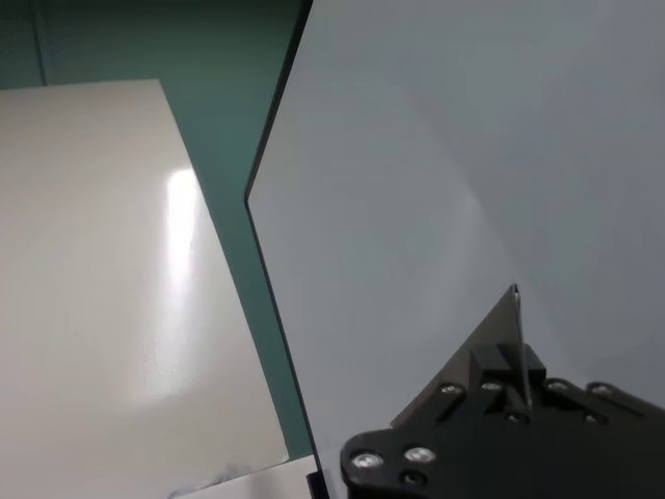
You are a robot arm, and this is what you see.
So how far away from us is the white board located at (92, 292) in this picture? [centimeters] Number only. -> 135.7
What distance separates the spot at pixel (433, 340) from the camera? [centimeters] Number only. -> 47.3
Is the spot at pixel (46, 403) out past 90cm from the camera? -> Yes.
Is the gap between the camera and the spot at pixel (451, 127) smaller than 20cm? -> No.
Estimate the extra distance from the camera to the spot at pixel (213, 148) compared with the spot at pixel (281, 102). [centimeters] Number only. -> 114.2
